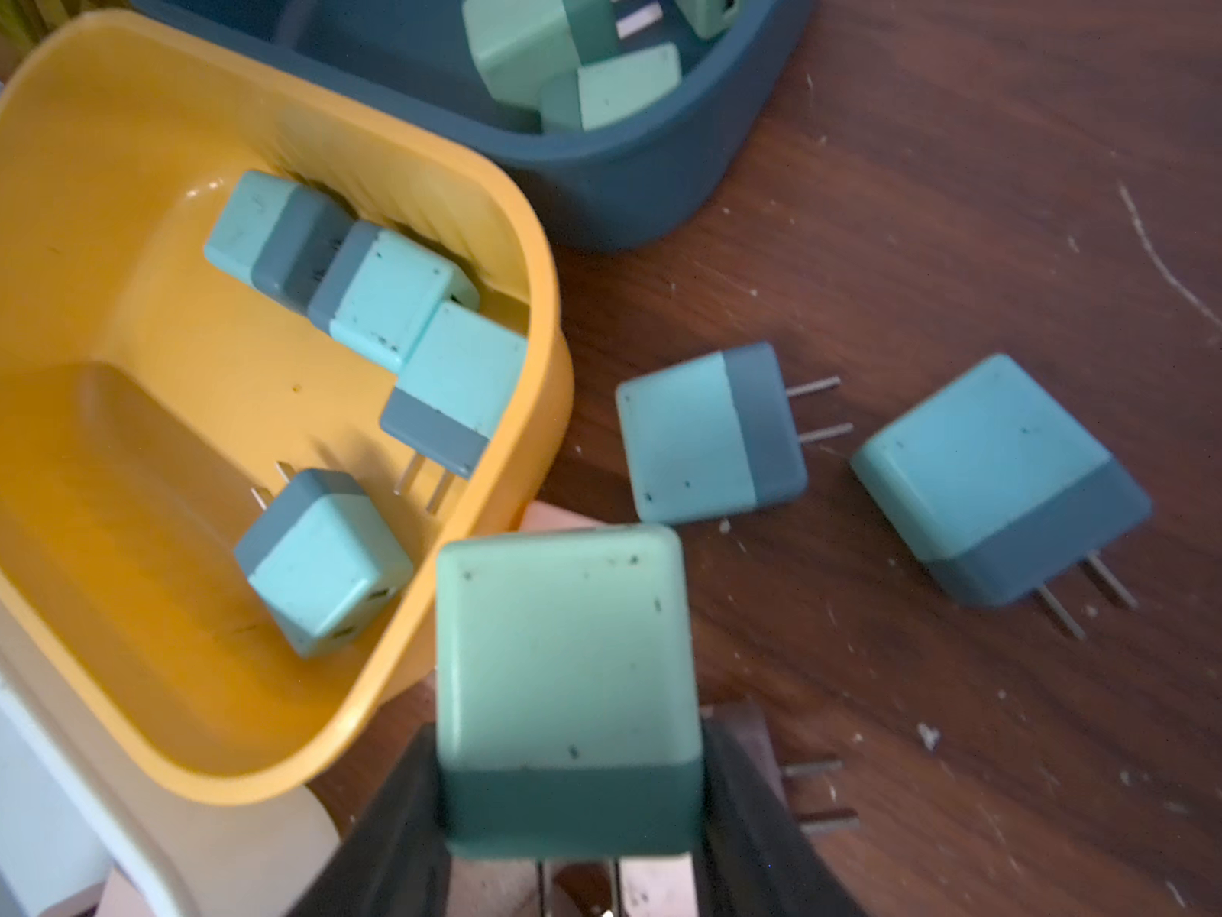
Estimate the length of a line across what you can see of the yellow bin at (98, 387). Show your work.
Real size ≈ 16.5 cm
Edge pixels: (53, 661), (376, 110)
Apparent size = √((376 − 53)² + (661 − 110)²) = 639 px
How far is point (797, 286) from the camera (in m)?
0.176
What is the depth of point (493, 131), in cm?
14.0
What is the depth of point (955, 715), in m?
0.141
